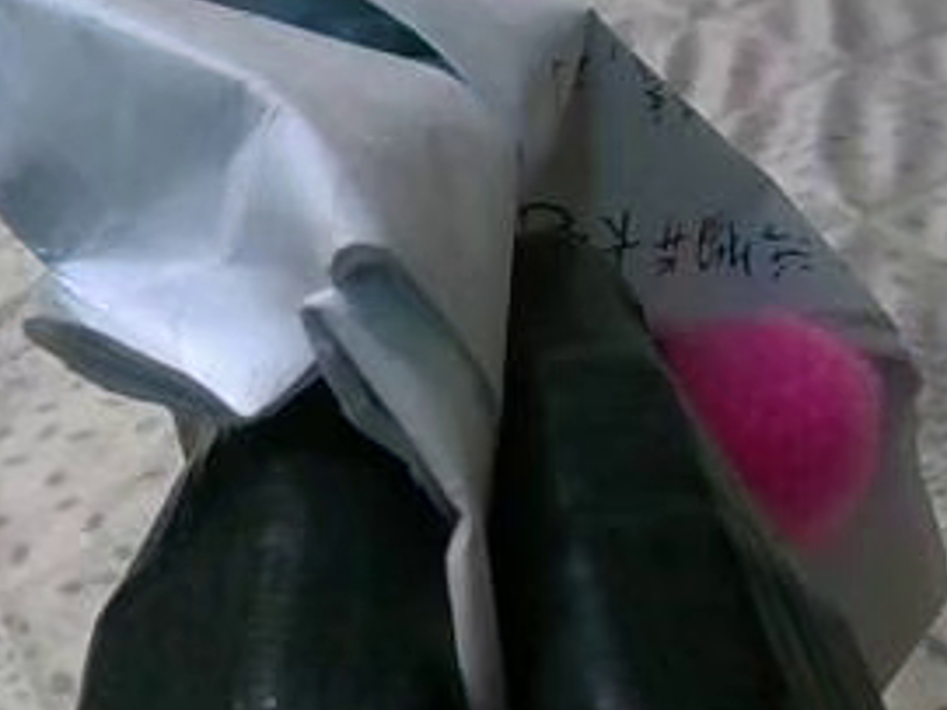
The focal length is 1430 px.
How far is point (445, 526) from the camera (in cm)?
6.5
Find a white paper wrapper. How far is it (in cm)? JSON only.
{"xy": [270, 145], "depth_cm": 7.1}
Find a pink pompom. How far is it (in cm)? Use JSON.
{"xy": [781, 389], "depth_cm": 11.0}
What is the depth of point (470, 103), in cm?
8.6
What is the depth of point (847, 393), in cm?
11.0
